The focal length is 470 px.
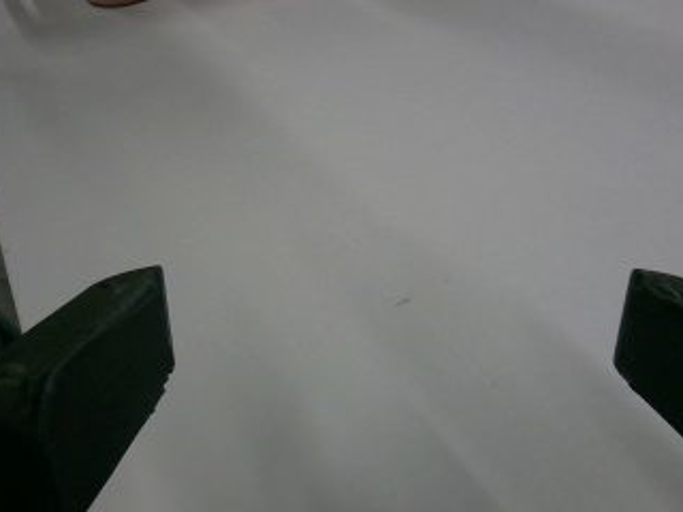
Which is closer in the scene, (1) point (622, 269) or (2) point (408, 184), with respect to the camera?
(1) point (622, 269)

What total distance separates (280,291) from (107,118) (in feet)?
0.538

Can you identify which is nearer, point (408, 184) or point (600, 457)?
point (600, 457)

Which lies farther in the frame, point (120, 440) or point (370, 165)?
point (370, 165)

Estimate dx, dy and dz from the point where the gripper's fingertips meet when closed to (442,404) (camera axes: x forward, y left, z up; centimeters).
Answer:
(3.1, -2.0, -4.0)

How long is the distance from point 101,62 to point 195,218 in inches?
6.92

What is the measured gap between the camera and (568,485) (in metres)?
0.125

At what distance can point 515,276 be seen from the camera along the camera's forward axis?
172 millimetres

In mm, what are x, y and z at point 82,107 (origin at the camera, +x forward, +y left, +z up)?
(270, 149, 86)

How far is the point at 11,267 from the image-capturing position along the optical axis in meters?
0.192

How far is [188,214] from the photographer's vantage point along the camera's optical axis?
0.676 ft

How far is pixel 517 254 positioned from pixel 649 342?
9.8cm

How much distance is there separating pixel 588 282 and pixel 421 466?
9.2 centimetres

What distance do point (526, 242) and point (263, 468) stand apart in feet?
0.416

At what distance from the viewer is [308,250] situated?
0.187 meters

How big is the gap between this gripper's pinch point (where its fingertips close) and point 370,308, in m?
0.057

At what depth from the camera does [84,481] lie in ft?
0.206

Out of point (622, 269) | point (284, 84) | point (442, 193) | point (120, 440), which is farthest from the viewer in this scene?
point (284, 84)

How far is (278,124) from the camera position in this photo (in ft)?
0.809

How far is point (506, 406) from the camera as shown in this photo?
141mm

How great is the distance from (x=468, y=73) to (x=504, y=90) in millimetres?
27

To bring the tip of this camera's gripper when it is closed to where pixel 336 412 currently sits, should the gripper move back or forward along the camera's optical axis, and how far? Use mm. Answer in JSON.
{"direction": "forward", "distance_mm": 31}

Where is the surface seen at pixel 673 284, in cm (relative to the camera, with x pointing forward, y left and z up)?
(8.0, -5.9, -0.5)

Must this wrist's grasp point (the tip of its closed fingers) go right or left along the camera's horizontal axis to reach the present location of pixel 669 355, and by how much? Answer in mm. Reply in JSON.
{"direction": "right", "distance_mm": 45}

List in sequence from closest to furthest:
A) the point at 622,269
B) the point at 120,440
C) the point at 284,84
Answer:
the point at 120,440
the point at 622,269
the point at 284,84

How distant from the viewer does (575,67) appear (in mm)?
266

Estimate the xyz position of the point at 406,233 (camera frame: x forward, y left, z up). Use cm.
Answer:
(19.0, -2.7, 0.9)
